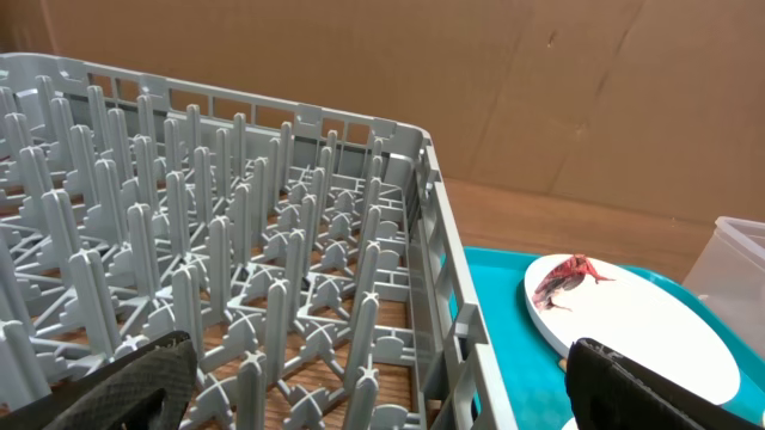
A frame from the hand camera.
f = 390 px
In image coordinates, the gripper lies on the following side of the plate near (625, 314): left.
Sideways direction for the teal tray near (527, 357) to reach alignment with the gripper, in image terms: left.
